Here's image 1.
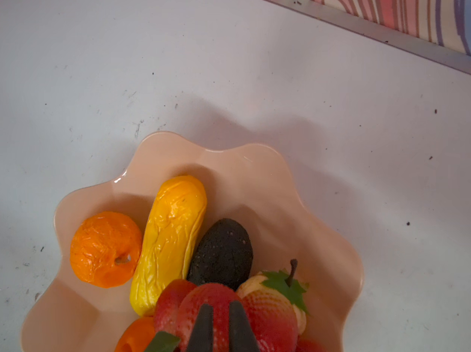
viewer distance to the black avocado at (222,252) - 202 mm
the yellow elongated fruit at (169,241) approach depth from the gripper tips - 101 mm
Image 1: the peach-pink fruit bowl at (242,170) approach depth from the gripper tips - 138 mm
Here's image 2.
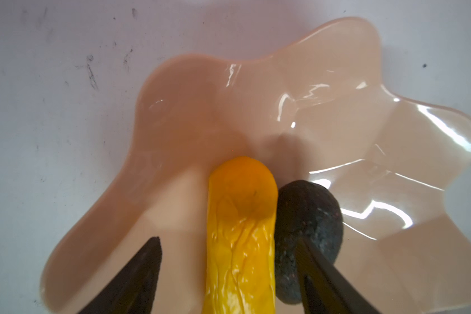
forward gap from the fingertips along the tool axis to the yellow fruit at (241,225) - 16 mm
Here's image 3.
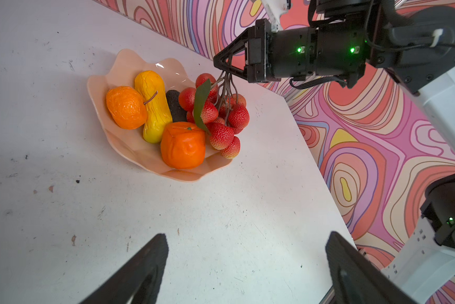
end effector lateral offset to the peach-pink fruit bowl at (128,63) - 197 mm left
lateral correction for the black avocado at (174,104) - Left
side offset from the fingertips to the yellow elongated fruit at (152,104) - 150 mm left
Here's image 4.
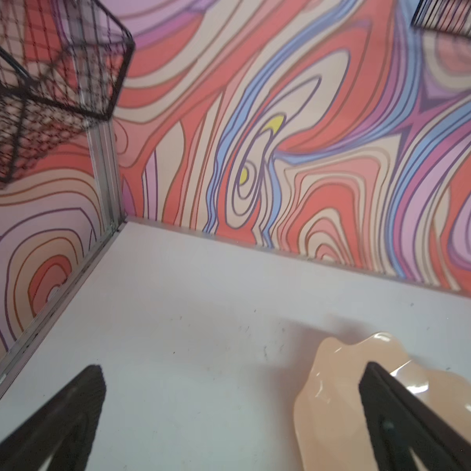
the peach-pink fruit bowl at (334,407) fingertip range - 313 mm
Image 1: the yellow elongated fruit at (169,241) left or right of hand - Left
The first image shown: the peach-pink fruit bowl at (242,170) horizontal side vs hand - Right
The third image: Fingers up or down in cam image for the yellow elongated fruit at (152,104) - Up
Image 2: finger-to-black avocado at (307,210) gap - 61 mm
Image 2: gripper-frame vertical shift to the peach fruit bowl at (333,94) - 58 mm up
